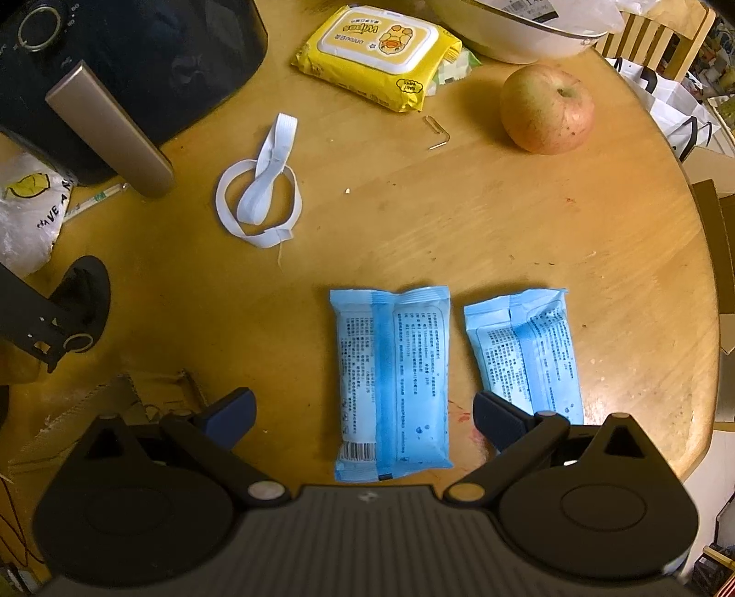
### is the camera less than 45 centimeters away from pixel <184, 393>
Yes

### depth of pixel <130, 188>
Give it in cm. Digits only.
25.2

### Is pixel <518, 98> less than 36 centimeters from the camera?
Yes

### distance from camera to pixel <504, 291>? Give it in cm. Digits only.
22.6

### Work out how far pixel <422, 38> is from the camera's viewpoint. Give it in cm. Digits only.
20.0

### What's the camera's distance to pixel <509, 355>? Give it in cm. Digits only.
20.5

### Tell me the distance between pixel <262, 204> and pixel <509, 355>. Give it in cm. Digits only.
19.7

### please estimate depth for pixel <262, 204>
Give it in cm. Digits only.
22.7

